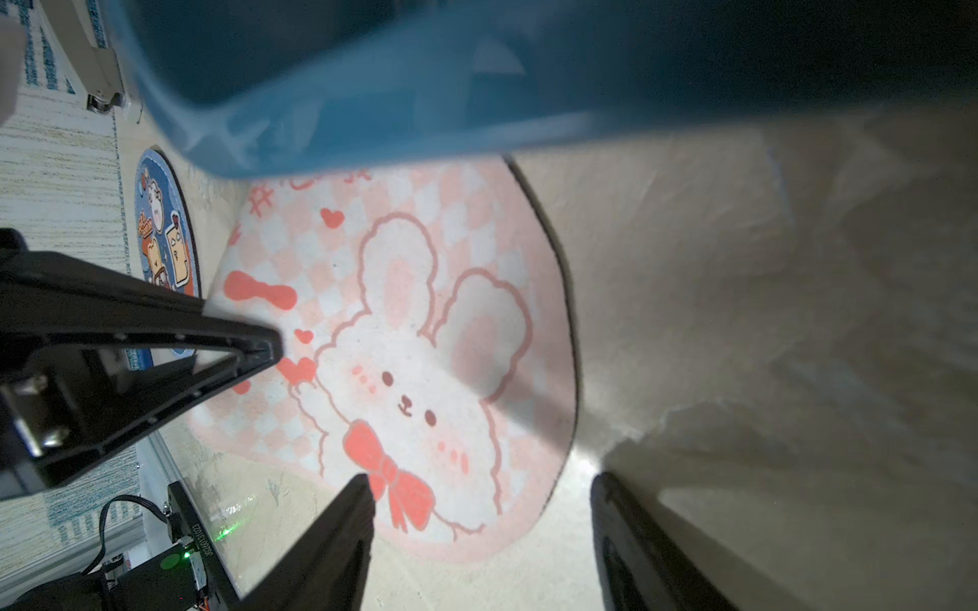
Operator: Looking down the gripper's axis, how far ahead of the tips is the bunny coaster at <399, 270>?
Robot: around 0.055 meters
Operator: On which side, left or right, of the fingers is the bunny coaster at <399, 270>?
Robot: left
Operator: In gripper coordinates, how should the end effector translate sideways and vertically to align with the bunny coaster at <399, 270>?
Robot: left: 0.032 meters, then up: 0.042 meters
